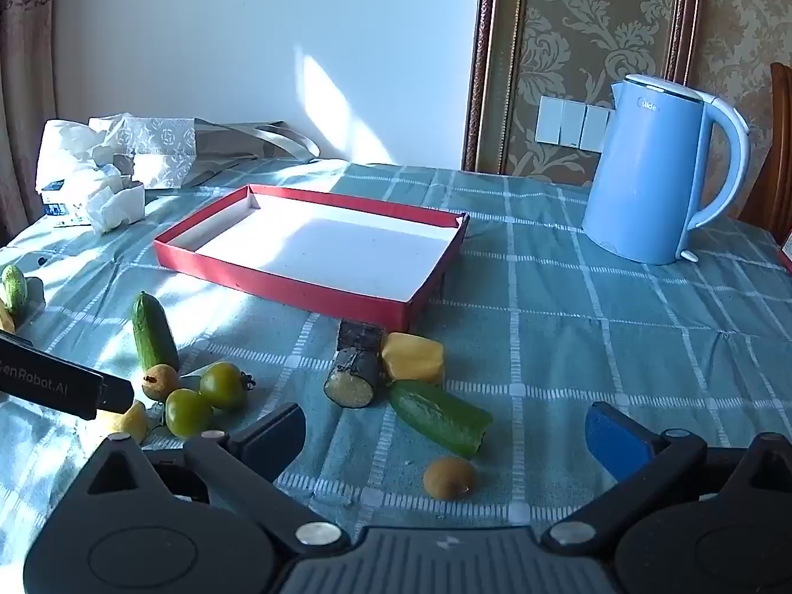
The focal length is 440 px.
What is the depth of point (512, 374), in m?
0.341
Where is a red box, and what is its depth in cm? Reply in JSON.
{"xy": [336, 255], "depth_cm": 46.2}
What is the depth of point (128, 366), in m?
0.296
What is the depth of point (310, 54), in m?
0.780
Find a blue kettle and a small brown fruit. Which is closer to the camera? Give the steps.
Blue kettle: at (645, 198), depth ~ 48.9 cm
Small brown fruit: at (448, 477), depth ~ 23.7 cm
Compare the depths: 23.7 < 48.9
Closer: small brown fruit
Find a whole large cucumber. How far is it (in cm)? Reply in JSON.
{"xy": [156, 347], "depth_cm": 28.0}
